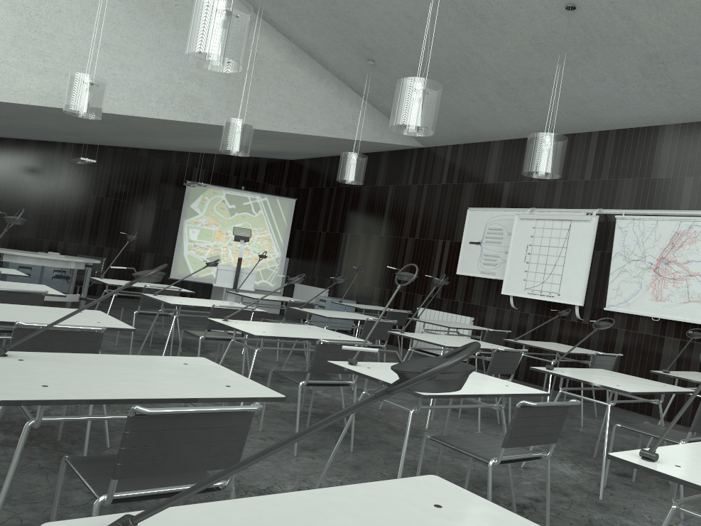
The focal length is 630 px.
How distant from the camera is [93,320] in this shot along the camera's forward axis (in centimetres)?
338

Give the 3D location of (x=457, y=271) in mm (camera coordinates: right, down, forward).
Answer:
(1570, 130, 9226)

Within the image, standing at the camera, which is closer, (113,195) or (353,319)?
(353,319)

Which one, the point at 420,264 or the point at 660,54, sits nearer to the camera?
the point at 660,54

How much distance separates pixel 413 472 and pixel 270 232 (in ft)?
27.7

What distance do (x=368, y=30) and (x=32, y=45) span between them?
3778 millimetres

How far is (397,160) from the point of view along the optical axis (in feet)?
35.2

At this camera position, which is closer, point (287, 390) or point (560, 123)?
point (287, 390)

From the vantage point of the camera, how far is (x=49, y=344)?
9.25ft

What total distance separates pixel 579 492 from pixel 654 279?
385cm

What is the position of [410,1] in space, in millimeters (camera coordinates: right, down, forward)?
(655, -2841, 6850)

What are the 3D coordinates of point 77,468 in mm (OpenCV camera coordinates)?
(-831, 623, 1910)

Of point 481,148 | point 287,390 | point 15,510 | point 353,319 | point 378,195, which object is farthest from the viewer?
point 378,195

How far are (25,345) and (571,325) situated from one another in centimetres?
646

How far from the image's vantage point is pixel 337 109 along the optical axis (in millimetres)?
9170

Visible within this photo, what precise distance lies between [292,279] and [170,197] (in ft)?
26.9

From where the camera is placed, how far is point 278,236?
1176 cm

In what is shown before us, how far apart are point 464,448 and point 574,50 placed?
519cm

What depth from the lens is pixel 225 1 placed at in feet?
12.2

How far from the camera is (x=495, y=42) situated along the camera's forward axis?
6.96 metres

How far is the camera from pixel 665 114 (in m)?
7.02

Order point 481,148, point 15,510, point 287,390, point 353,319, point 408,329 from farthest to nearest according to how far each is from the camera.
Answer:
1. point 408,329
2. point 481,148
3. point 353,319
4. point 287,390
5. point 15,510

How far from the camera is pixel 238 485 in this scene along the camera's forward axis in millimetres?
3088
